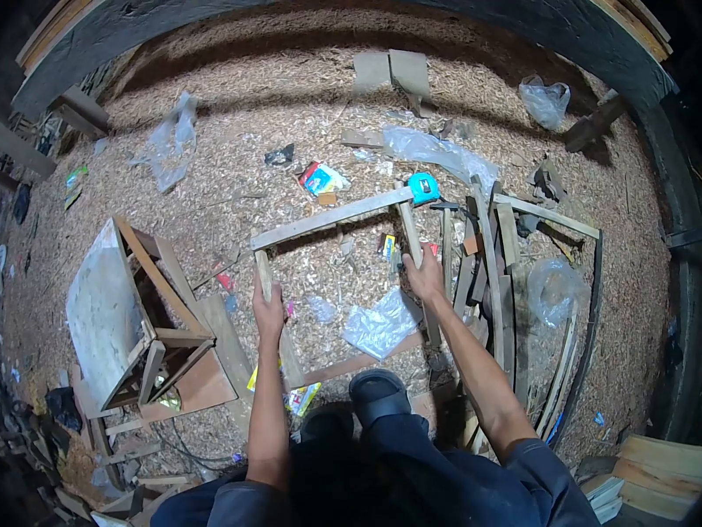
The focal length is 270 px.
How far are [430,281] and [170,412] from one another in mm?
741

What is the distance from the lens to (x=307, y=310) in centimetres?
59.2

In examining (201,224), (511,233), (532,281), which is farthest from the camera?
(201,224)

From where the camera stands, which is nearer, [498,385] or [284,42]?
[498,385]

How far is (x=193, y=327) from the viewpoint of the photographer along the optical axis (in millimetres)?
487

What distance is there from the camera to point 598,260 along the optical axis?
605mm

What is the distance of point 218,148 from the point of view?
632mm

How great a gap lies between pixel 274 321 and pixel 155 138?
0.764m

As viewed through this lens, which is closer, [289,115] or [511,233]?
[511,233]

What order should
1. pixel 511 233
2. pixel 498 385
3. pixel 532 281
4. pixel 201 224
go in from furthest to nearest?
pixel 201 224
pixel 511 233
pixel 532 281
pixel 498 385

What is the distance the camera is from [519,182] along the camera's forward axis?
655 mm

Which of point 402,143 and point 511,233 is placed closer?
point 511,233

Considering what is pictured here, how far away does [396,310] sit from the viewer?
0.601 metres

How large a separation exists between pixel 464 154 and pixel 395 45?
398 mm

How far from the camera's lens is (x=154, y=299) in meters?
0.602

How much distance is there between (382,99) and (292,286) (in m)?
0.559

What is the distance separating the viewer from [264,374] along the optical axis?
0.424 metres

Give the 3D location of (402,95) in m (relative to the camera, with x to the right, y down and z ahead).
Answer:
(0.145, -0.475, 0.650)

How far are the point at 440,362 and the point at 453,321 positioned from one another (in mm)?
205

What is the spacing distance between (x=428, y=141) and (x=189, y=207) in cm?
67.6

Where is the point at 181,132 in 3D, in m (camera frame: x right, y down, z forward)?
(-0.509, -0.393, 0.624)

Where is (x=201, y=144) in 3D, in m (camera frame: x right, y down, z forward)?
(-0.441, -0.350, 0.654)

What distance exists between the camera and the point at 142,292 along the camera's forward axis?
1.966ft
